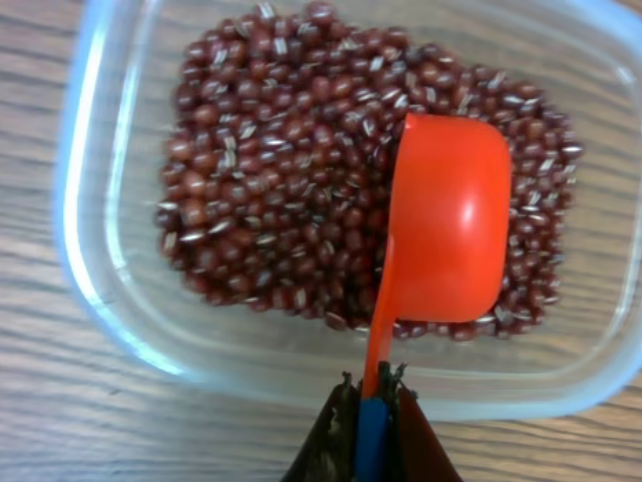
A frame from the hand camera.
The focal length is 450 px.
how much distance between gripper fingers and the red scoop @ [451, 221]
In mm, please. A rough figure will do. Digits only.
Answer:
46
